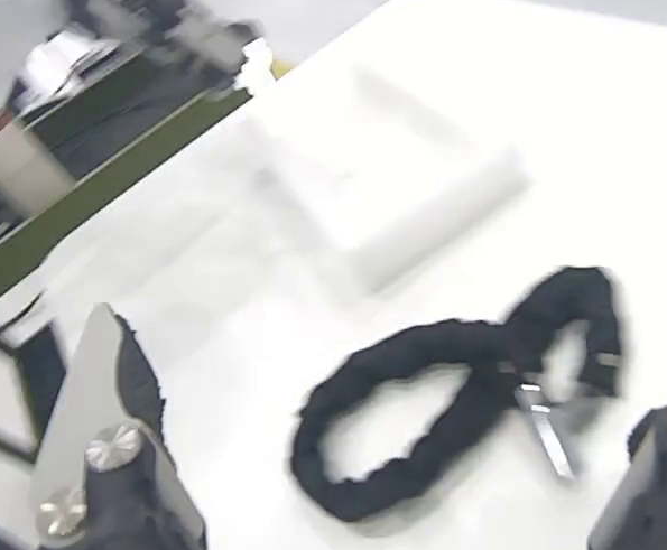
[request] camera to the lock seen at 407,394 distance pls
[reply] approximately 13.1 inches
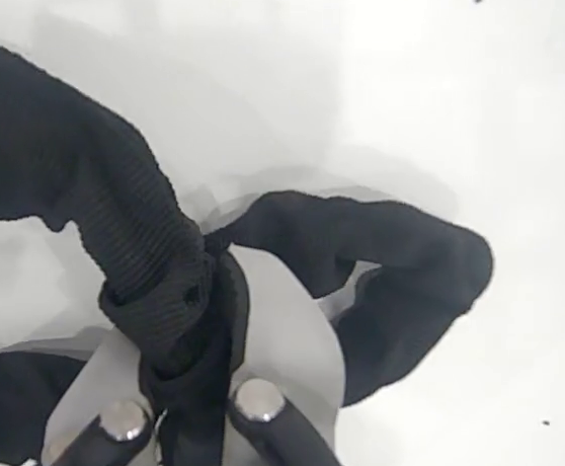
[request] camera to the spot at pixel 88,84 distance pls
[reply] approximately 4.4 inches
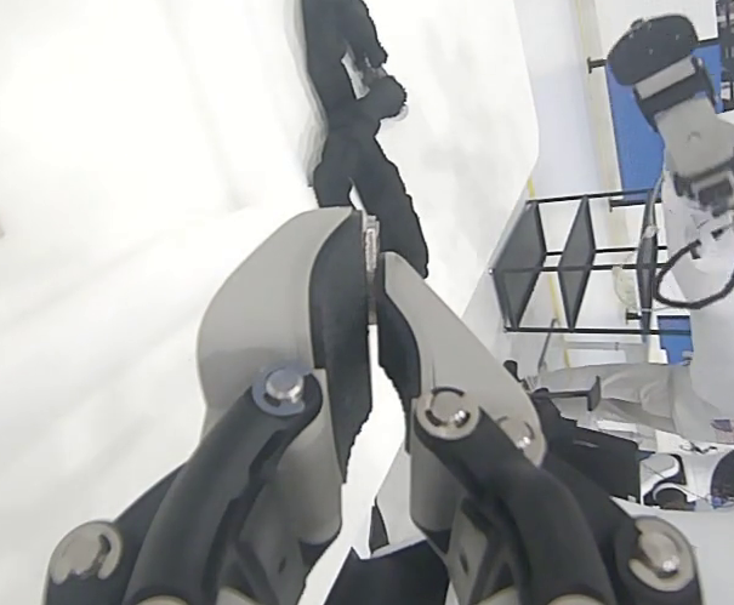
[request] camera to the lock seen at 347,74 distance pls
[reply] approximately 14.2 inches
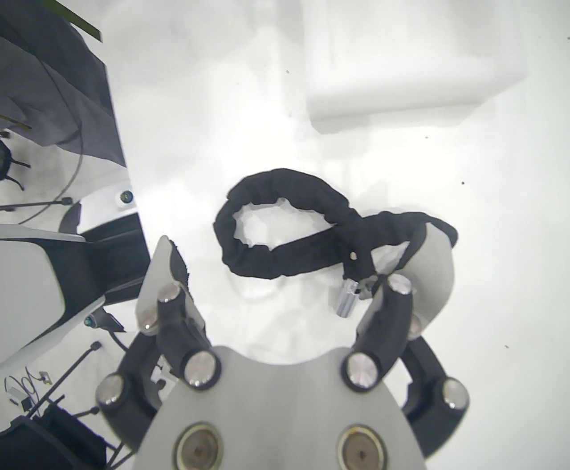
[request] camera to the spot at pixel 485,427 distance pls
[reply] approximately 8.4 inches
